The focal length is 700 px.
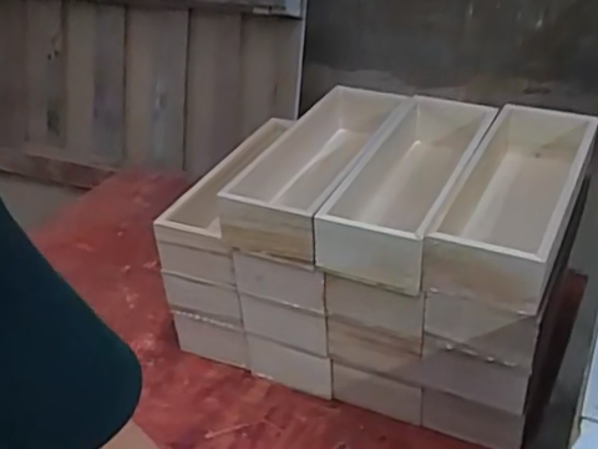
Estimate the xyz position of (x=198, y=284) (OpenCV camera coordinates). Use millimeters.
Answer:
(-112, 68, 785)

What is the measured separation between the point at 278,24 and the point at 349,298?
4.401 feet

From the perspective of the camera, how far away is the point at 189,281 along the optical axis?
0.79 meters

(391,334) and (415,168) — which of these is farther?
(415,168)

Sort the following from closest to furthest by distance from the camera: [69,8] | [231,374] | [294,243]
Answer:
[294,243]
[231,374]
[69,8]

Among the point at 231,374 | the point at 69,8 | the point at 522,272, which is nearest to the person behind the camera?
the point at 522,272

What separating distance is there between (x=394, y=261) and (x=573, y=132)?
307 mm

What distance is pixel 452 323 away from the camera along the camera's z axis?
648 mm

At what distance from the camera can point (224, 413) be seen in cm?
78.3

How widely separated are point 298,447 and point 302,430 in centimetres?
2.0

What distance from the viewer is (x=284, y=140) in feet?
2.63

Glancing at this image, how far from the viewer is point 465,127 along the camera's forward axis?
33.50 inches

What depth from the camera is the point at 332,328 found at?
2.402 ft

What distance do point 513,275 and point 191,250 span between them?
347 mm

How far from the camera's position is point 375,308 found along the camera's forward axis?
681 mm

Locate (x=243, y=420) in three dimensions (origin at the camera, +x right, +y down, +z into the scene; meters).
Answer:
(-0.061, 0.216, 0.773)

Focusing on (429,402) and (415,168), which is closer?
(429,402)

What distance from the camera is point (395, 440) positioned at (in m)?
0.75

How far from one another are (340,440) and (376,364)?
0.09 meters

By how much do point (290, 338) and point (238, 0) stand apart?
1.30 m

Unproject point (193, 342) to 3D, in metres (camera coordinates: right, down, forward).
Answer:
(-0.127, 0.142, 0.846)

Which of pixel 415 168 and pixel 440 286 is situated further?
pixel 415 168

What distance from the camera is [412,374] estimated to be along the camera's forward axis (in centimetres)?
71.4
